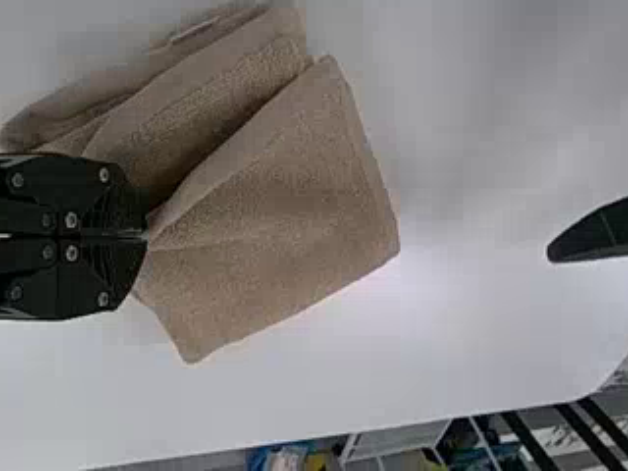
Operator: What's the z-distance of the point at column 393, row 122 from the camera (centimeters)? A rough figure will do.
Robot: Approx. 31 centimeters
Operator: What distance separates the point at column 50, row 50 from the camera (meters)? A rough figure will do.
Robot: Approx. 0.22 meters
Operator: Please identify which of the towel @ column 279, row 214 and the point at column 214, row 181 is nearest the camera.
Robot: The point at column 214, row 181
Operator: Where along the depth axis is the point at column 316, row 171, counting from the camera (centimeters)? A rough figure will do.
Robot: Approx. 29 centimeters
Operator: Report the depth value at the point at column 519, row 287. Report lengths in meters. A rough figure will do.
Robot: Approx. 0.46 meters
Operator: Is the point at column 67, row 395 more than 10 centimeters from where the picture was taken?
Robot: Yes
